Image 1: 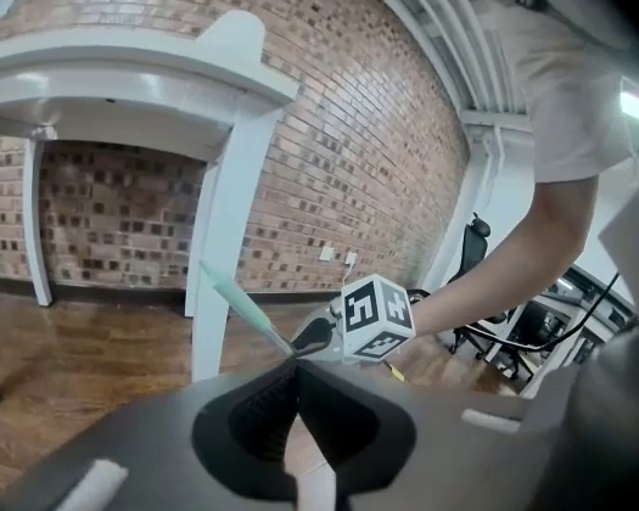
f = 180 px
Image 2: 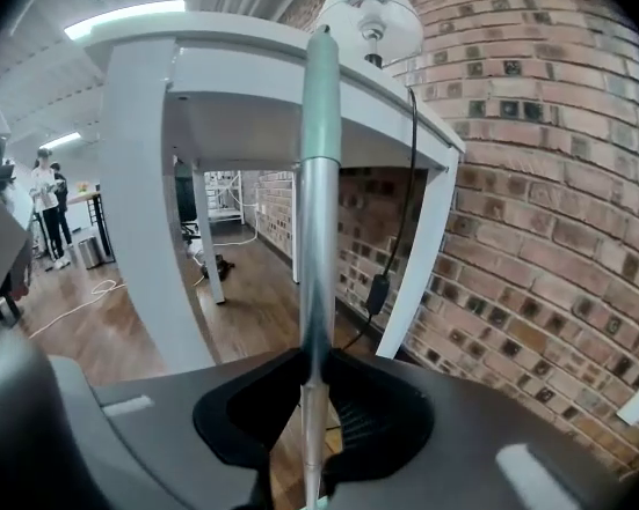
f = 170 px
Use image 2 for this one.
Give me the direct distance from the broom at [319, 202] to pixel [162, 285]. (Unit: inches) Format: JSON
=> {"estimate_in": 5.9}
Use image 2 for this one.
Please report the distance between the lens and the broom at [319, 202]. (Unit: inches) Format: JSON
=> {"estimate_in": 3.3}
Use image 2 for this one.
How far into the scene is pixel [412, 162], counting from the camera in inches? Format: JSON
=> {"estimate_in": 7.5}
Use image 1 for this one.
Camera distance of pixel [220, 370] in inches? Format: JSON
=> {"estimate_in": 21.1}
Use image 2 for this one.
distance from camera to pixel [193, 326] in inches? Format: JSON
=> {"estimate_in": 5.7}
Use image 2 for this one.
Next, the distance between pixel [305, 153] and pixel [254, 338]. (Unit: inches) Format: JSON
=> {"estimate_in": 31.4}
